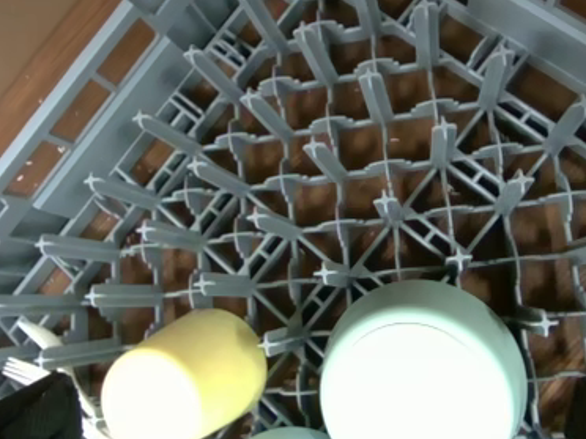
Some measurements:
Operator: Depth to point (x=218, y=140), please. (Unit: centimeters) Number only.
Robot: 39.6
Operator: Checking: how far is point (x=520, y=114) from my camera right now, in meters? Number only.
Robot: 0.350
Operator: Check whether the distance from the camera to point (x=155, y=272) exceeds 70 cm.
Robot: No.
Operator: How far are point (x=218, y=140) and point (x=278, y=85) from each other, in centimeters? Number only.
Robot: 6.2
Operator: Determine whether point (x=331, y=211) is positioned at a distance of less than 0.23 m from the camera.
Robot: No.
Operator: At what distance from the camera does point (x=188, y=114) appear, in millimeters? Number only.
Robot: 414
